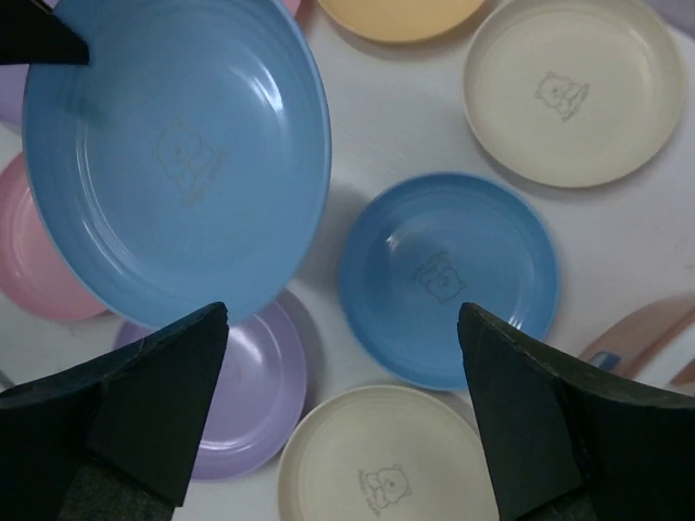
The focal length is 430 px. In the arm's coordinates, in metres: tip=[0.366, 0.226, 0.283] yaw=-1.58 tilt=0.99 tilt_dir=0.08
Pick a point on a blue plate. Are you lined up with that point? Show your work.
Blue plate: at (445, 241)
Where the gripper would land if lowered straight down: (387, 308)
Offset right in the picture ≈ 0.055 m
Offset up in the picture ≈ 0.064 m
Picture right, in the arm's axes = (cos(yaw), sin(yaw)) = (cos(-1.58), sin(-1.58)) = (-0.009, -1.000)
Picture up, in the arm's axes = (-sin(yaw), cos(yaw)) = (1.000, -0.009)
Move = offset right × picture right + offset up × picture up = 0.055 × (-0.009, -1.000) + 0.064 × (1.000, -0.009) = (0.064, -0.056) m
New position = tip + move = (0.366, 0.226) + (0.064, -0.056) = (0.430, 0.170) m
Length of the move = √(0.064² + (-0.056)²) = 0.085 m
Lined up (within 0.02 m)? 0.085 ≥ 0.02, so no
